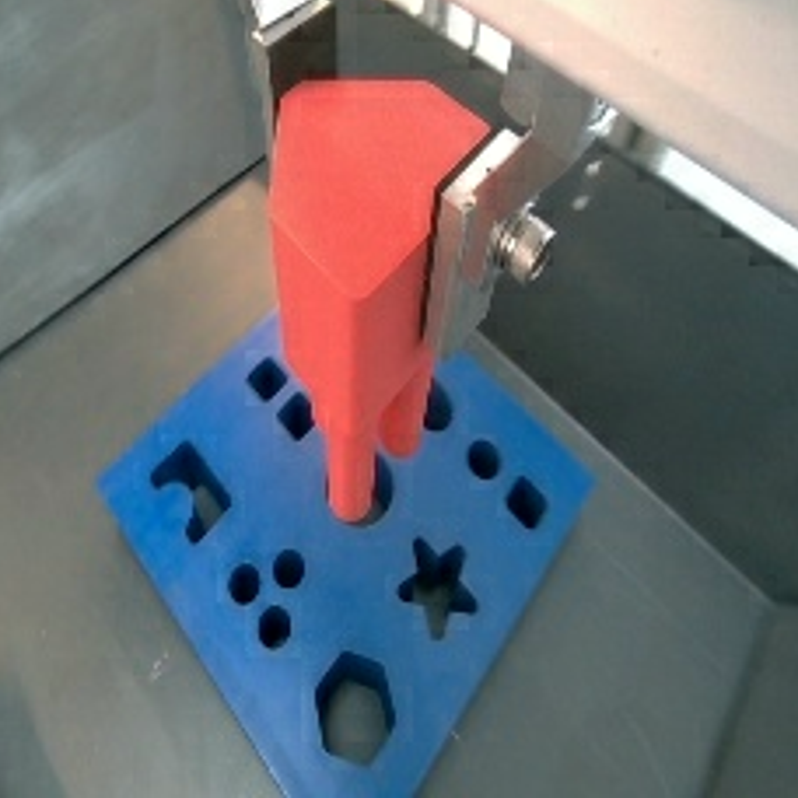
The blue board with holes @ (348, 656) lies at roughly 30.7 centimeters from the camera.
